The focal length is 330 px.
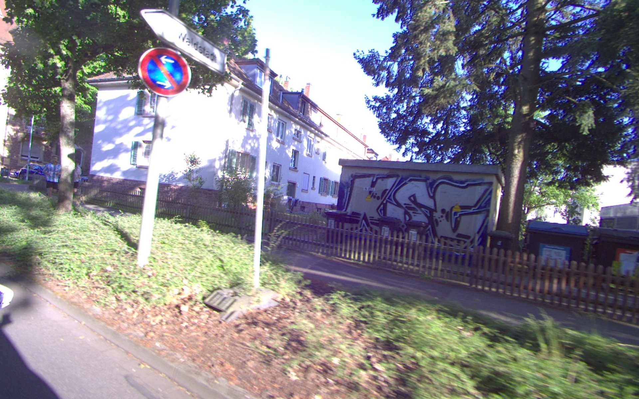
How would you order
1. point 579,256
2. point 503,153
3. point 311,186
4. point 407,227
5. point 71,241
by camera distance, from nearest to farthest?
1. point 71,241
2. point 579,256
3. point 407,227
4. point 503,153
5. point 311,186

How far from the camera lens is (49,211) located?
24.5 ft

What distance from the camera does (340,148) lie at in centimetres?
3168

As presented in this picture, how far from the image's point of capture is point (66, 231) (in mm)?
5432

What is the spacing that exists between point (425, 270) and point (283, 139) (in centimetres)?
1656

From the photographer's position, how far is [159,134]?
18.1 m

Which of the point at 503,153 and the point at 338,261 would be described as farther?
the point at 503,153

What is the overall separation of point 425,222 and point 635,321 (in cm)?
478

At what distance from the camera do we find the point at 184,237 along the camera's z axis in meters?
5.51

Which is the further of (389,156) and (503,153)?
(389,156)

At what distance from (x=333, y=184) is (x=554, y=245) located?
23.8 metres

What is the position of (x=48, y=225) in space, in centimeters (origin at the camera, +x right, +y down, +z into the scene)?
(-490, 29, 591)

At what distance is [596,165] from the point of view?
14.2 metres

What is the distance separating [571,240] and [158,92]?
916cm

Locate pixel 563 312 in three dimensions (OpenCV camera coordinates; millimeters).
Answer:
(4052, 1671, 5485)

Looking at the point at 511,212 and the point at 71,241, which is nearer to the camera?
the point at 71,241

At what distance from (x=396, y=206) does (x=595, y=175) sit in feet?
34.9

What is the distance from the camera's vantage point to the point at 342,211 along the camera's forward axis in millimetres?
11048

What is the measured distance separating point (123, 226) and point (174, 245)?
1305 mm

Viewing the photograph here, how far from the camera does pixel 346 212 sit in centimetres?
1082

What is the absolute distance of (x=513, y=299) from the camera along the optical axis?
19.7 ft

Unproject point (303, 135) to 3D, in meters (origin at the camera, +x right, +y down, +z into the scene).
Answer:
(-1.35, -5.26, 24.56)

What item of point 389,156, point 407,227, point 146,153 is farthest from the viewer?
point 389,156
